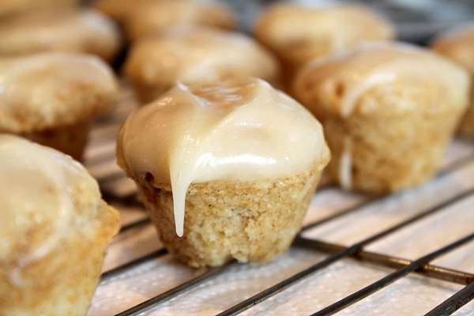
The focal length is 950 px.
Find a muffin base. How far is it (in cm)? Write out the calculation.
Pixel: (232, 217)
Opposite edges: (156, 228), (306, 208)
Size in the image = sqrt((306 - 156)**2 + (228 - 208)**2) = 151 px
Actual size ~ 3.7 cm
Distance from the camera = focal length * actual size / size in the image = 950 * 3.7 / 151 = 23.3 cm
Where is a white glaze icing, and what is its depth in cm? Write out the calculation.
Pixel: (220, 137)
Opposite edges: (118, 146), (321, 127)
Size in the image = sqrt((321 - 118)**2 + (146 - 127)**2) = 204 px
Actual size ~ 4.8 cm
Distance from the camera = focal length * actual size / size in the image = 950 * 4.8 / 204 = 22.4 cm
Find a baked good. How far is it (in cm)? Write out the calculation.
Pixel: (223, 169)
Opposite edges: (118, 145), (315, 186)
Size in the image = sqrt((315 - 118)**2 + (186 - 145)**2) = 201 px
Actual size ~ 4.8 cm
Distance from the camera = focal length * actual size / size in the image = 950 * 4.8 / 201 = 22.7 cm
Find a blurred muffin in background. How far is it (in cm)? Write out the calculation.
Pixel: (385, 111)
Opposite edges: (293, 94), (459, 119)
Size in the image = sqrt((459 - 293)**2 + (119 - 94)**2) = 168 px
Actual size ~ 5.0 cm
Distance from the camera = focal length * actual size / size in the image = 950 * 5.0 / 168 = 28.3 cm
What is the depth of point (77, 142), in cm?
29.4
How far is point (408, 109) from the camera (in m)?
0.277
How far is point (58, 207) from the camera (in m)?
0.200
